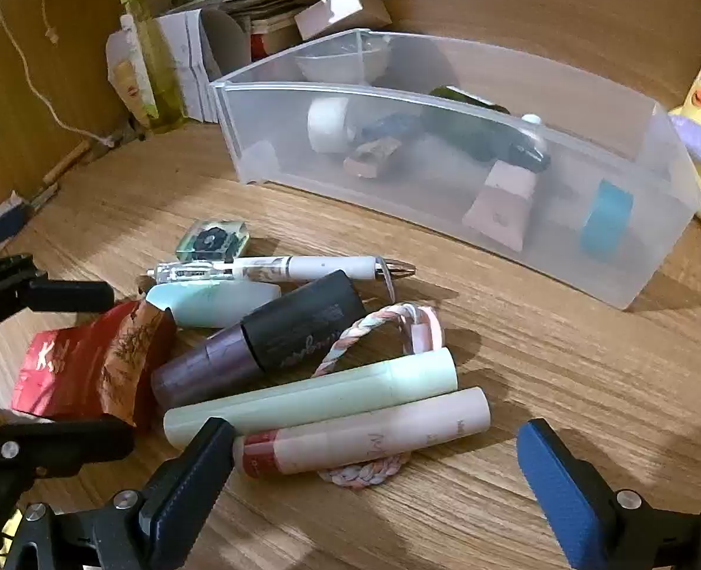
Let me know whether the spot at pixel <533, 431> is farther from the camera than 20 cm. (yes/no) no
Distance of the spot at pixel <164, 143> relative to the blue tape roll at <606, 216>? 39.7 cm
What is the distance between the camera and the blue tape roll at <606, 216>? 12.0 cm
Need to know the nearer one: the spot at pixel <464, 194> or the spot at pixel <383, 238>. the spot at pixel <464, 194>
